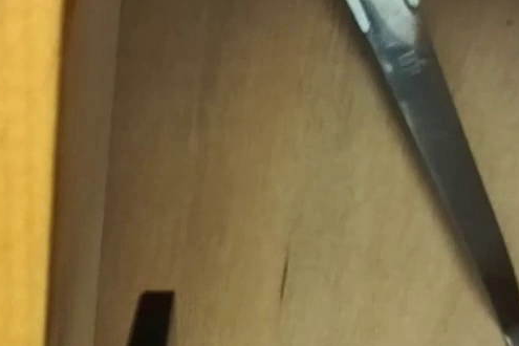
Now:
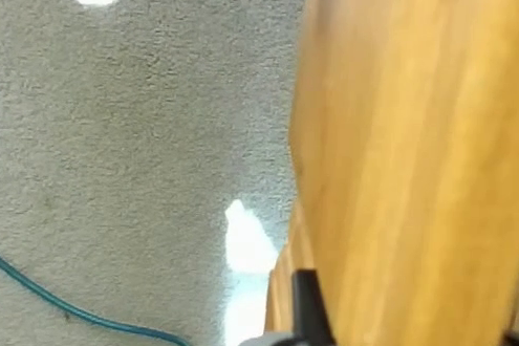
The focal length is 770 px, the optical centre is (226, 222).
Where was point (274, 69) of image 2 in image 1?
hidden
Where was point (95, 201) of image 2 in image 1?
out of view
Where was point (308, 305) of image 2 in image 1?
on the gripper
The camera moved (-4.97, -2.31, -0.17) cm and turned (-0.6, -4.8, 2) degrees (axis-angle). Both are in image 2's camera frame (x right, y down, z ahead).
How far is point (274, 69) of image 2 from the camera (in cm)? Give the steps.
Same point in image 1: hidden, so can't triangulate
Depth: about 79.2 cm
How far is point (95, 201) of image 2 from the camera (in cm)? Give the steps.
Same point in image 1: out of view, so can't triangulate
Depth: about 85.4 cm
